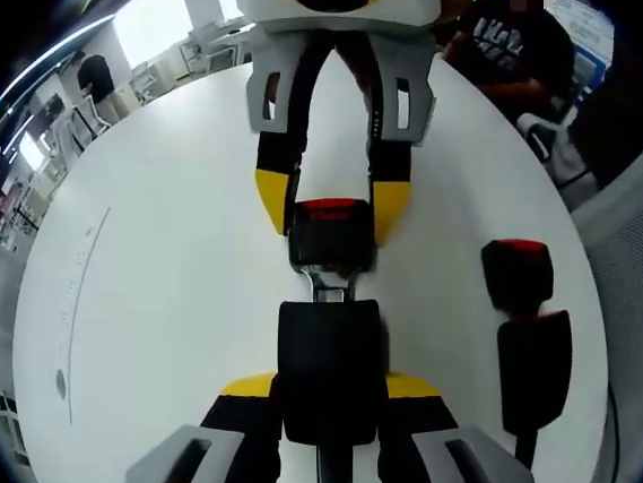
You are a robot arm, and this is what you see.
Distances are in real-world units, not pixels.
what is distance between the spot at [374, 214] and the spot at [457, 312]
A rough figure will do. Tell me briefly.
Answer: About 8 cm.
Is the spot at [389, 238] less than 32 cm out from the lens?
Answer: Yes.
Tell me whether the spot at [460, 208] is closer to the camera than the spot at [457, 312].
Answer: No.
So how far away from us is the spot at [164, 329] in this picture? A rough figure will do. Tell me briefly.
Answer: Roughly 14 cm from the viewpoint.
